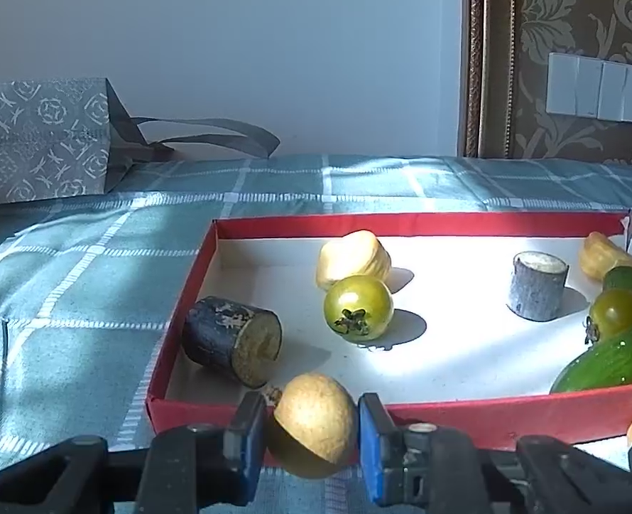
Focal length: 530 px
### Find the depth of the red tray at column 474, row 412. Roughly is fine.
approx. 18 cm

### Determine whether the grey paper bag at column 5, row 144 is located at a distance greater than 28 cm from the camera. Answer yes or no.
yes

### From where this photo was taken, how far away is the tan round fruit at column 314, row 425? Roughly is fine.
approx. 13 cm

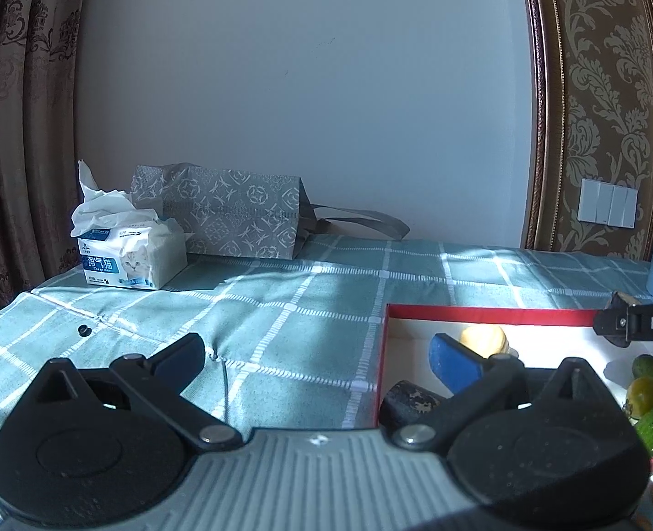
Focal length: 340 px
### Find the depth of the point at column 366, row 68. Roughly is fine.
approx. 63 cm

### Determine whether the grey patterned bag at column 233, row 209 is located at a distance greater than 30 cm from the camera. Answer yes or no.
yes

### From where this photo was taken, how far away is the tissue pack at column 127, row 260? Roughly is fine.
approx. 37 cm

